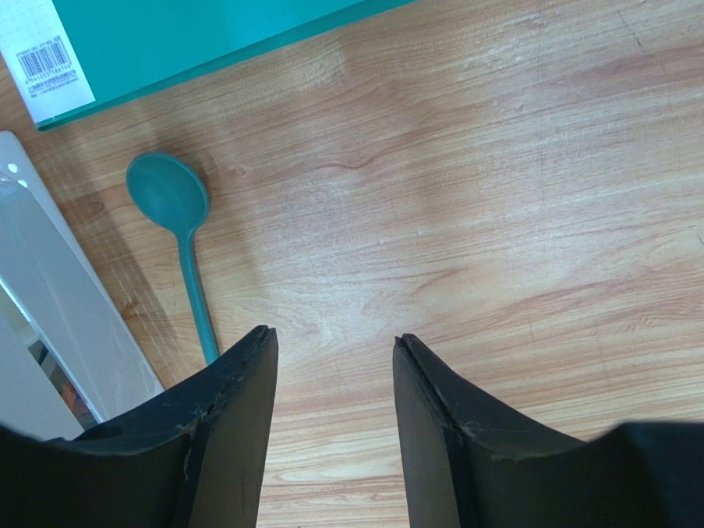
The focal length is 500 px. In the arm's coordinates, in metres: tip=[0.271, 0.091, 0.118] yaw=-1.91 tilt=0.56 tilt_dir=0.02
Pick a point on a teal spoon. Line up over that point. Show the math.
Teal spoon: pixel (167, 189)
Going straight down, the gripper lands at: (382, 239)
Gap right in the image: about -0.106 m
Gap up in the image: about 0.023 m
Image right, in the arm's axes = (cos(yaw), sin(yaw)) = (cos(-1.91), sin(-1.91)) = (-0.333, -0.943)
Image up, in the arm's axes = (-sin(yaw), cos(yaw)) = (0.943, -0.333)
Move = gap right * image right + gap up * image up = -0.106 * (-0.333, -0.943) + 0.023 * (0.943, -0.333) = (0.057, 0.092) m
New position = tip + move = (0.271, 0.091) + (0.057, 0.092) = (0.328, 0.183) m
Length of the move = sqrt(0.057^2 + 0.092^2) = 0.108 m
Lined up before moving (within 0.02 m)? 0.108 >= 0.02, so no
